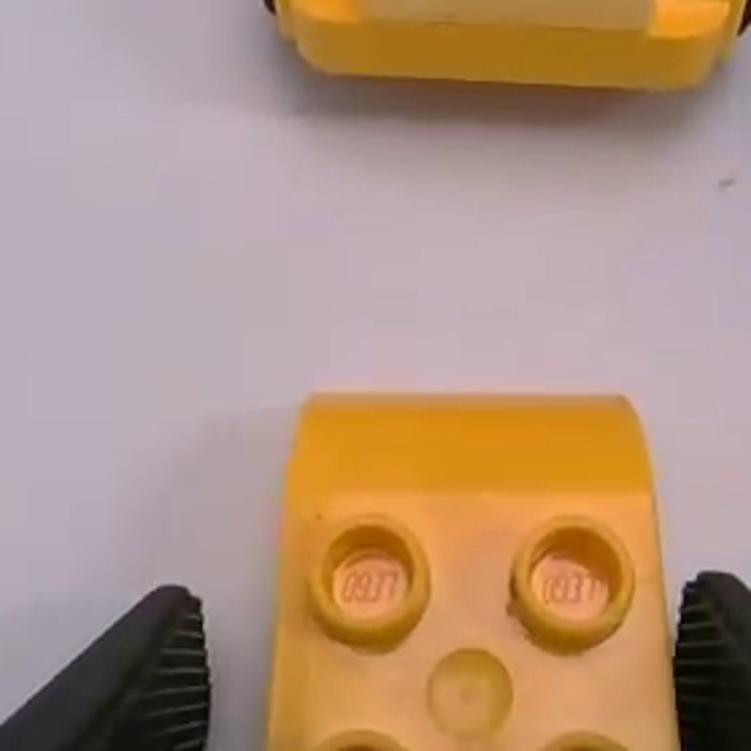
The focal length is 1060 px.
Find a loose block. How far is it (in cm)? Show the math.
Pixel: (471, 695)
Endpoints: (276, 645), (671, 645)
Size in pixels = 671 - 276 = 395 px
True size ~ 3.1 cm
Distance = focal length * true size / size in pixels = 1060 * 3.1 / 395 = 8.3 cm
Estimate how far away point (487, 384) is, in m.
0.117
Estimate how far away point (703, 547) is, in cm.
10.8
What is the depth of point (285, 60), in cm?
14.2
